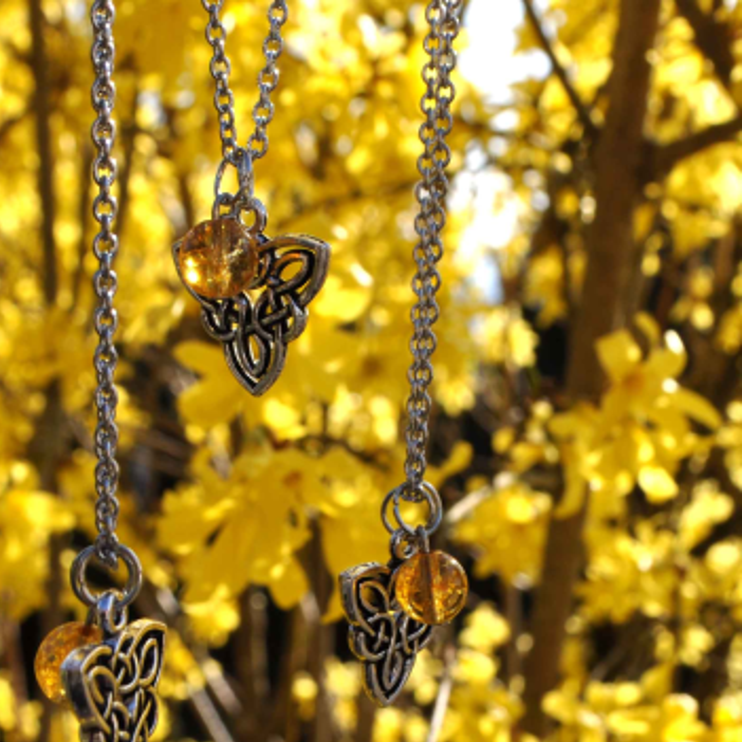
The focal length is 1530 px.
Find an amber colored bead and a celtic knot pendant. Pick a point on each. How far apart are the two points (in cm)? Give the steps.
Amber colored bead: at (60, 654), depth ≈ 17.1 cm
Celtic knot pendant: at (400, 599), depth ≈ 17.7 cm
Gap in the image plane ≈ 3.9 cm
Depth gap = 17.7 - 17.1 = 0.6 cm
Distance = √(gap in the image plane² + depth gap²) = √(3.9² + 0.6²) = 3.9 cm
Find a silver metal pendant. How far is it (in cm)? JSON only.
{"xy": [119, 702], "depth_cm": 16.2}
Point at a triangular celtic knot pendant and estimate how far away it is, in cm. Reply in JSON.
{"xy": [265, 311], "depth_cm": 17.3}
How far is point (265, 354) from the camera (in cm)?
17.3
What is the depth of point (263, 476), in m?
0.209
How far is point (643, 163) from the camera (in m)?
0.261
